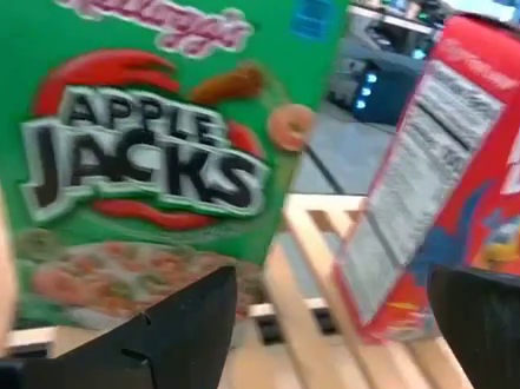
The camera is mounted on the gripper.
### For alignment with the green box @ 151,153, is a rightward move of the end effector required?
no

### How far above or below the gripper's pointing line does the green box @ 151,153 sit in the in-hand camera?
up 37 millimeters

